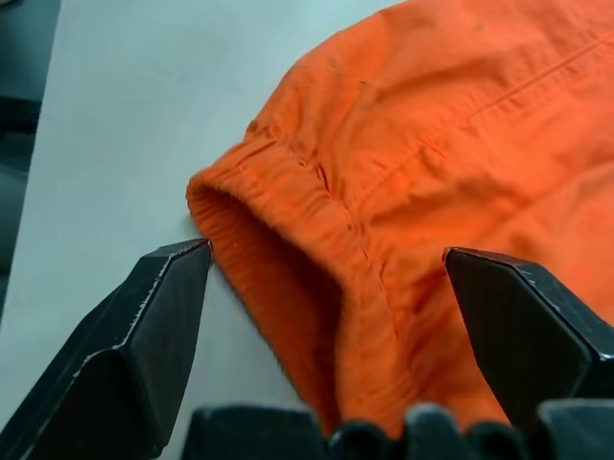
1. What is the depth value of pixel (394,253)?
roughly 4 inches
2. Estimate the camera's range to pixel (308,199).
roughly 4 inches
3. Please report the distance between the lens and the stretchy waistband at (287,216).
roughly 4 inches
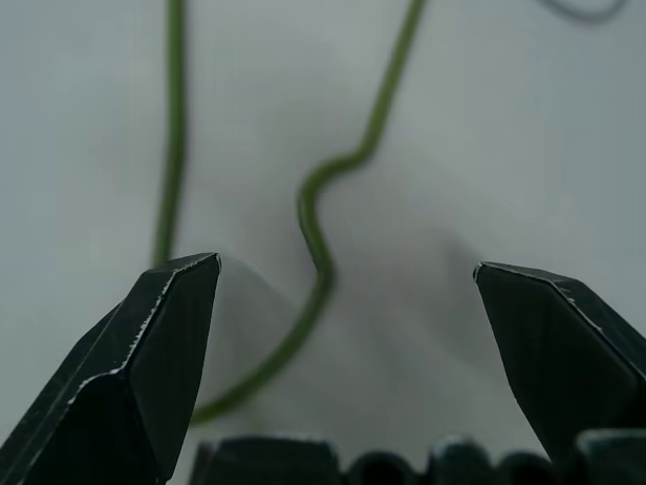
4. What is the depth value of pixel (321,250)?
roughly 5 inches
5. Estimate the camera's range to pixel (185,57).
roughly 5 inches
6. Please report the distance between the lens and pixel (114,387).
roughly 2 inches
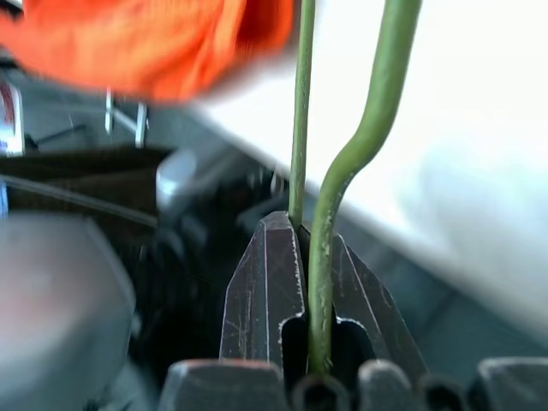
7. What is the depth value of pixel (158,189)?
roughly 19 inches
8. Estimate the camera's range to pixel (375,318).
roughly 2 inches
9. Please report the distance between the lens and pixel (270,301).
roughly 2 inches
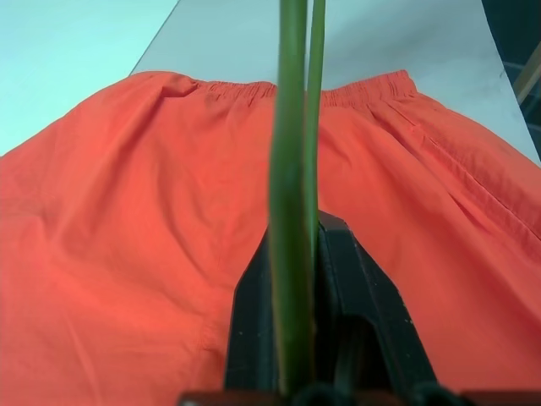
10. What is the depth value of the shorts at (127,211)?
roughly 9 inches
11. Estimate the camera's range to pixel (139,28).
roughly 18 inches
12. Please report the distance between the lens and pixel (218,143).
roughly 11 inches
